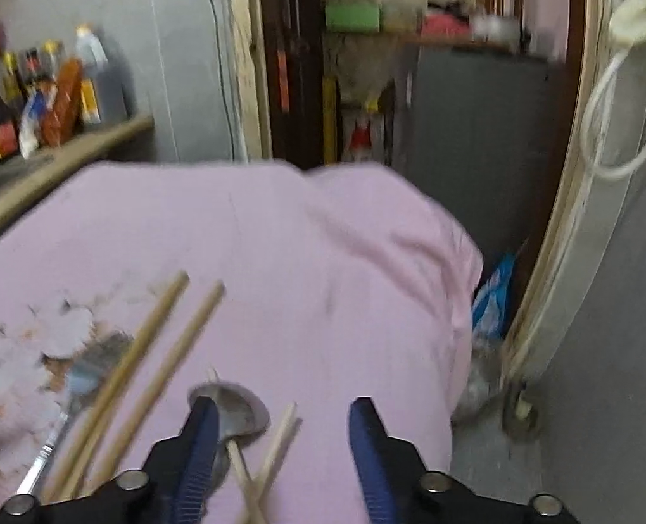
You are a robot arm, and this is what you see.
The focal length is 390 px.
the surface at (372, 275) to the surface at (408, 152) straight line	94.5 centimeters.
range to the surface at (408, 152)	113.1 centimeters.
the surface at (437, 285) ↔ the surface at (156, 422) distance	20.6 centimeters.
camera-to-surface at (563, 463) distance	73.1 centimeters.
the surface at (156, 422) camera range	18.3 centimeters.
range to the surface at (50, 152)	64.3 centimeters.
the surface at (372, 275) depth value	28.0 centimeters.
